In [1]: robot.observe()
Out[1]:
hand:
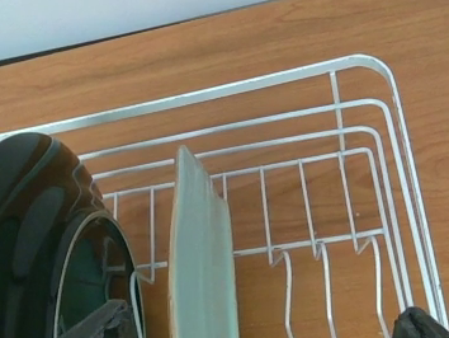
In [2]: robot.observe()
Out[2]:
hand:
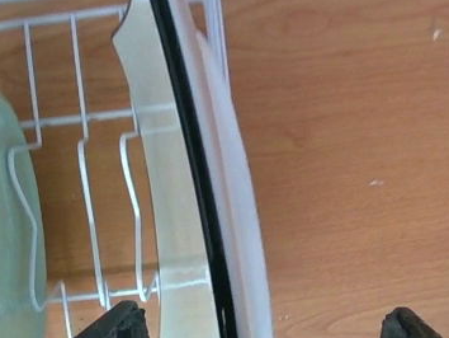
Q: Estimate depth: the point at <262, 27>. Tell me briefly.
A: 0.307 meters or so.
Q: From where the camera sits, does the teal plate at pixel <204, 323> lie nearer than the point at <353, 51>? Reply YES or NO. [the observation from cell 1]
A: YES.
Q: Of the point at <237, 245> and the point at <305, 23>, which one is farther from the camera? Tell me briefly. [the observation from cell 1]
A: The point at <305, 23>, by depth.
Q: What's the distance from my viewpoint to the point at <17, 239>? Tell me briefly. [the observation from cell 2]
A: Depth: 0.253 meters.
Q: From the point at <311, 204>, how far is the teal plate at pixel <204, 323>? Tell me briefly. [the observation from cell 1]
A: Somewhere around 0.200 meters.
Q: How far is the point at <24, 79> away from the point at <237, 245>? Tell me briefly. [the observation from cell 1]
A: ~0.294 meters
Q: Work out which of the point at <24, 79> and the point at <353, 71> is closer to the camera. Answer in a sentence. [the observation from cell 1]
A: That would be the point at <353, 71>.
